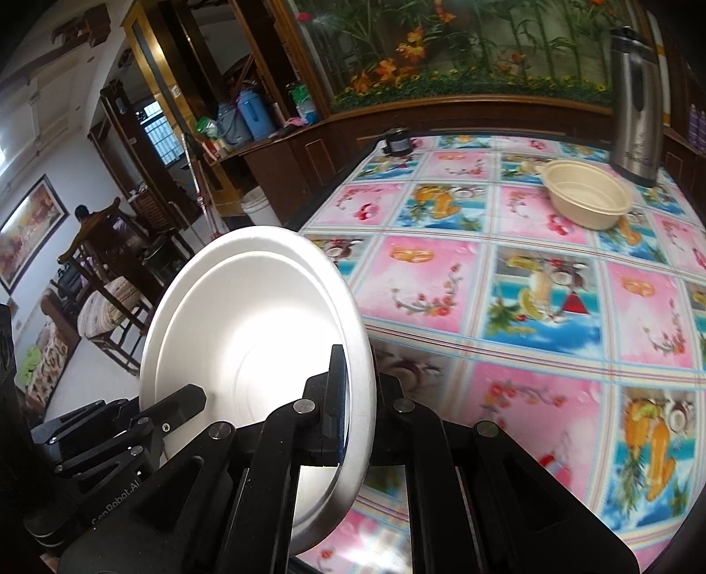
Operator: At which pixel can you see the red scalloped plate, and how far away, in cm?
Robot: not in view
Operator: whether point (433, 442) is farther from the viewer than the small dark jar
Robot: no
